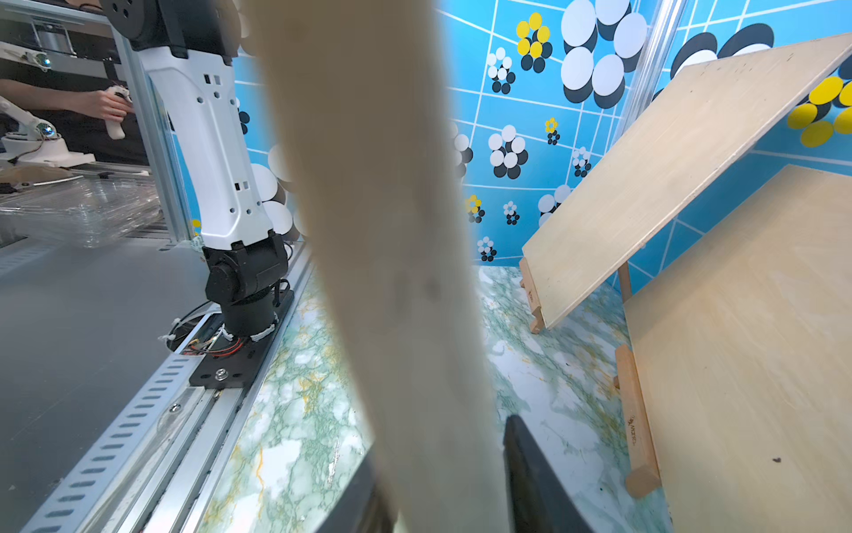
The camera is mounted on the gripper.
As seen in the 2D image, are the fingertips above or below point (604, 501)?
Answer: above
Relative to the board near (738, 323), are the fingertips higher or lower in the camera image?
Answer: lower
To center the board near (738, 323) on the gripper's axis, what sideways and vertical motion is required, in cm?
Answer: right 32.4 cm / down 11.7 cm
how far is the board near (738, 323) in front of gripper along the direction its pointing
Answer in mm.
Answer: 206 mm
